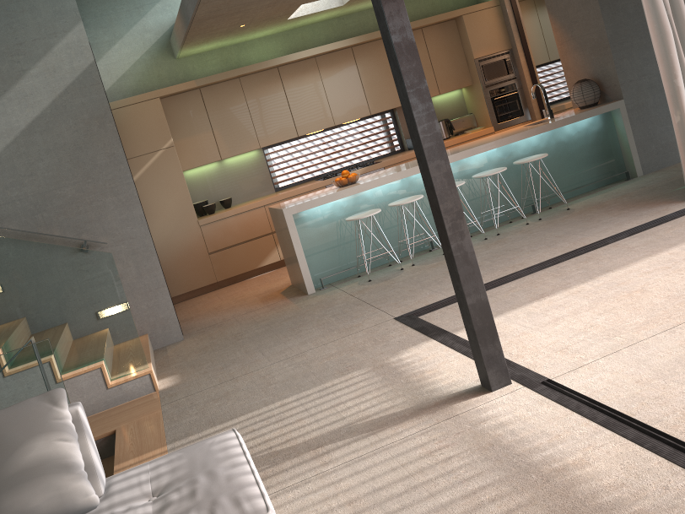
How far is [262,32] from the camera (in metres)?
9.38

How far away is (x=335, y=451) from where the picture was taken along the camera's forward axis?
12.7ft

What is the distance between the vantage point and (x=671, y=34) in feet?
20.8

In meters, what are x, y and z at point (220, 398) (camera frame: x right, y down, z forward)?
(-0.83, 0.96, 5.20)

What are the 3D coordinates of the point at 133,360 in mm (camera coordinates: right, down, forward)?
(-1613, 795, 5843)

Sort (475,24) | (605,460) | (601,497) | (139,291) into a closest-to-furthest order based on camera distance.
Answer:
1. (601,497)
2. (605,460)
3. (139,291)
4. (475,24)

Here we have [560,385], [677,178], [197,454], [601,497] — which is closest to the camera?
[601,497]

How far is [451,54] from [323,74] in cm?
187

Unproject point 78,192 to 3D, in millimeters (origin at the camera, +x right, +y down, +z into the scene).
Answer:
(-2440, -593, 6851)

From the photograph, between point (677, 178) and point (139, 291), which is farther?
point (677, 178)

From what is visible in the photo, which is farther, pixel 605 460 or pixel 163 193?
pixel 163 193

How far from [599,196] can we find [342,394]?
185 inches

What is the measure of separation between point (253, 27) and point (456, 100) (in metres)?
3.36

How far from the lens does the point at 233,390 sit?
5.30 m

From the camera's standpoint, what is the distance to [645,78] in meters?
8.41

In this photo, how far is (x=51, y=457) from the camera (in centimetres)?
299

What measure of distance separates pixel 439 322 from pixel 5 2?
15.6 feet

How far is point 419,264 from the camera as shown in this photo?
7414 millimetres

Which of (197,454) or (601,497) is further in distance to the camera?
(197,454)

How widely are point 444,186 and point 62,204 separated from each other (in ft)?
14.2

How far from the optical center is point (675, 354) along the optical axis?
3.84 metres

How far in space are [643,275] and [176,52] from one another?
6351 millimetres

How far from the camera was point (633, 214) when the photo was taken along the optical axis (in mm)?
6835
